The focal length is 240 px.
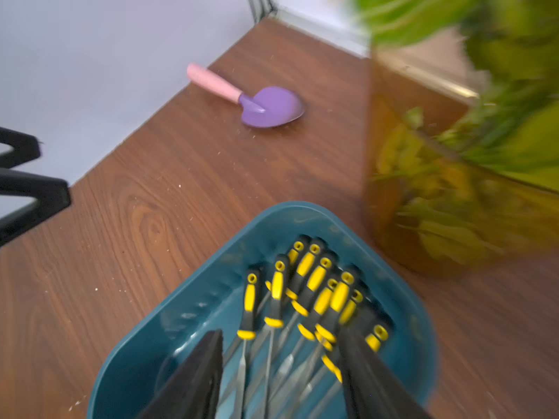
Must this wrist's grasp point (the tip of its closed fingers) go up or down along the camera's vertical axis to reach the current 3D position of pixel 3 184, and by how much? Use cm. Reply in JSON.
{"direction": "up", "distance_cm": 6.2}

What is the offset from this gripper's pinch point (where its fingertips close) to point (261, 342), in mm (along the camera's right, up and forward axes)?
(-14, -70, 134)

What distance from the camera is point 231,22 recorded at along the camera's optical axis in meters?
0.471

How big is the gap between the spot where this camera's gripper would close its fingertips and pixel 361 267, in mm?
133

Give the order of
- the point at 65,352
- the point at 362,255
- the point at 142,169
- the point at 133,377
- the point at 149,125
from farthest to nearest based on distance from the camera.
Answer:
1. the point at 149,125
2. the point at 142,169
3. the point at 65,352
4. the point at 133,377
5. the point at 362,255

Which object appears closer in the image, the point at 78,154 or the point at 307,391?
the point at 307,391

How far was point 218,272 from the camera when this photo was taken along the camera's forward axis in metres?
0.220

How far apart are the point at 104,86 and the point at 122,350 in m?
0.385

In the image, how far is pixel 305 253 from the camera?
0.239 meters

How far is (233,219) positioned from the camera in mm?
300

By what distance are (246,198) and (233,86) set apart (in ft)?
0.731

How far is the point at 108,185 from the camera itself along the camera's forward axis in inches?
14.86

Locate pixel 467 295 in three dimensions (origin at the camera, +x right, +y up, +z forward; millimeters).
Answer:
(167, -72, 218)

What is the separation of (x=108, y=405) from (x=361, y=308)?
0.735 feet

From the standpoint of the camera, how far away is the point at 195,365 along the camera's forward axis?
0.075 meters

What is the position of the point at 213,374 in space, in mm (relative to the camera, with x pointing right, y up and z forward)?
(-22, -52, 78)

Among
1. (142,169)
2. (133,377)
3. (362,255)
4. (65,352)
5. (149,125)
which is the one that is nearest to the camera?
(362,255)

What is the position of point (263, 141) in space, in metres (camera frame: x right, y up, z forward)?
(-0.024, 0.094, 0.346)

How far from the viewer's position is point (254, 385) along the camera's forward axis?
21.4 centimetres

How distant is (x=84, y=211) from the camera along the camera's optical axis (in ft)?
1.194

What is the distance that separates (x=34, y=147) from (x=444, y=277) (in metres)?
0.353

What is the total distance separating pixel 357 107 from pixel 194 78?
28.1 centimetres

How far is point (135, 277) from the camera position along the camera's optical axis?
0.965ft

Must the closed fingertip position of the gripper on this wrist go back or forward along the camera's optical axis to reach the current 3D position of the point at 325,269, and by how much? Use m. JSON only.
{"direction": "forward", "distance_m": 0.133}

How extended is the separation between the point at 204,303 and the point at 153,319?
0.169 feet

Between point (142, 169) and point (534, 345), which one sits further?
point (142, 169)
